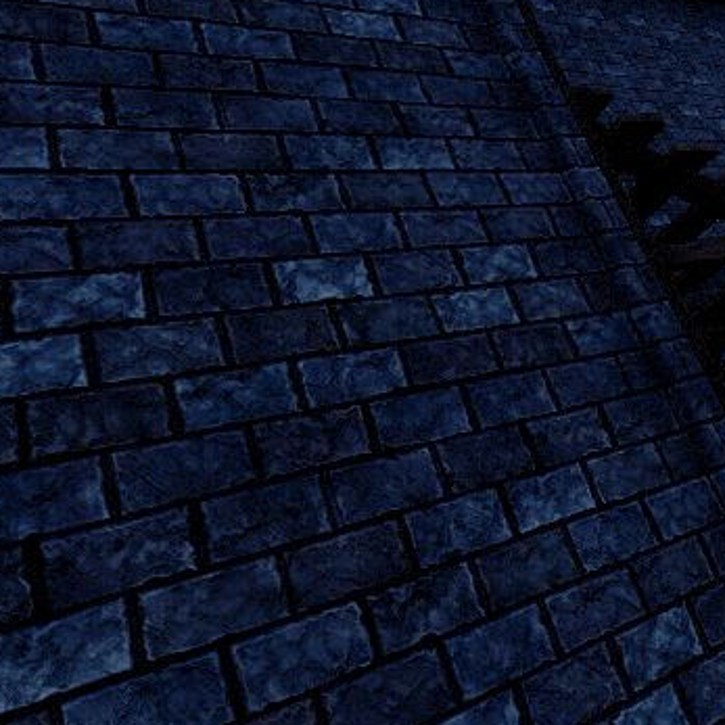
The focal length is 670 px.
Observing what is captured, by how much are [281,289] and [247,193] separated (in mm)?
400

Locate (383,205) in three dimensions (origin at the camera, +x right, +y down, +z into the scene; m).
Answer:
(0.10, -0.62, 2.60)

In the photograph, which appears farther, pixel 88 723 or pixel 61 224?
pixel 61 224

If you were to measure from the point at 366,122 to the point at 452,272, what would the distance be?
2.49 feet

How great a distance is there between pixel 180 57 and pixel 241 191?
63 centimetres

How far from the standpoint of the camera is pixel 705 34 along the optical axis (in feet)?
27.6

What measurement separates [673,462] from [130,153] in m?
2.27

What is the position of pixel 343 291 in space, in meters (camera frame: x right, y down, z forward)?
(-0.05, -0.25, 2.37)

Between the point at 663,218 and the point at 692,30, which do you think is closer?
the point at 663,218

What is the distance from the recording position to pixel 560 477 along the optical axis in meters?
2.31

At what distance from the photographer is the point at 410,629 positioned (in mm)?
1941

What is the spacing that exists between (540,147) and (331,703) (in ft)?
8.10

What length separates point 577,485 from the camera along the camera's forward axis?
7.59ft

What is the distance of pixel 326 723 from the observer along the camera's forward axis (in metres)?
1.78

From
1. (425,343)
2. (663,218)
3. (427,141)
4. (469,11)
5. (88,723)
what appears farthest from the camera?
(663,218)

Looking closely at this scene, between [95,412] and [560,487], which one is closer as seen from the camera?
[95,412]

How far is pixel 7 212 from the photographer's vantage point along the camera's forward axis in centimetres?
213

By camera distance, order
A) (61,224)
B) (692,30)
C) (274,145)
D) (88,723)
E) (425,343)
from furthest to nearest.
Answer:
1. (692,30)
2. (274,145)
3. (425,343)
4. (61,224)
5. (88,723)

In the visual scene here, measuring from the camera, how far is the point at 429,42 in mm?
3133

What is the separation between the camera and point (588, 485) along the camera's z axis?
232cm

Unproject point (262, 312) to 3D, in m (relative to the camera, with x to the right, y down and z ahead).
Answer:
(-0.31, -0.17, 2.24)

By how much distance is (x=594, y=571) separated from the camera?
219 cm

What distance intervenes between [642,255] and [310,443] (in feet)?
5.88
